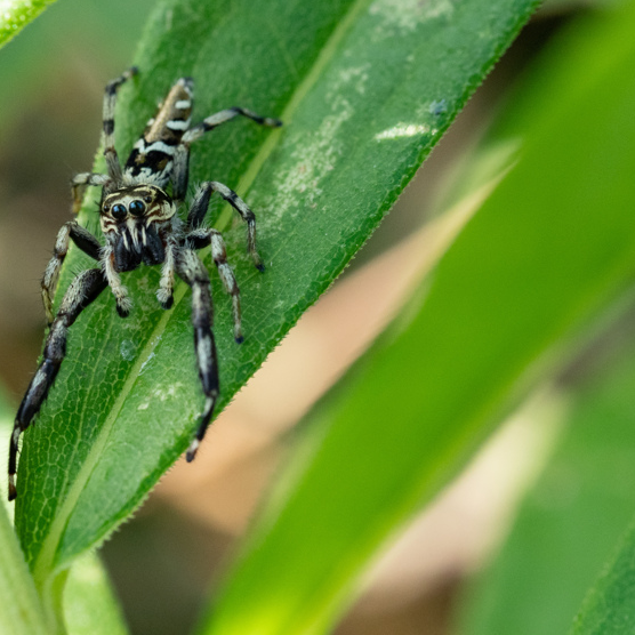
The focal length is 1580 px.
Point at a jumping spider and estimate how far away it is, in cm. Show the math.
Location: (145, 242)
Opposite edges: (11, 498), (191, 81)
Span in pixels = √((191 - 11)² + (498 - 81)²) = 454 px
True span ≈ 1.8 cm
Distance from the camera = focal length × true span / span in pixels = 1580 × 1.8 / 454 = 6.3 cm
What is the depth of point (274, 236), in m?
0.052
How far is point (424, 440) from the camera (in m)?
0.047
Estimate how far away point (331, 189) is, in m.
0.051
